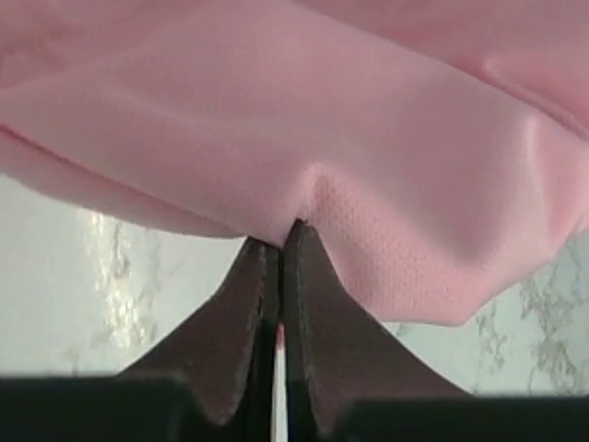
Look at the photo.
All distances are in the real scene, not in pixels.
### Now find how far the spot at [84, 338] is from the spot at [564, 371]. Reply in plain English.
Looks like 31.9 centimetres.

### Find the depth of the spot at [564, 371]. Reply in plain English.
It's about 49.4 centimetres away.

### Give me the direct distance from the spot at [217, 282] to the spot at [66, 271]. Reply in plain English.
Just about 6.8 centimetres.

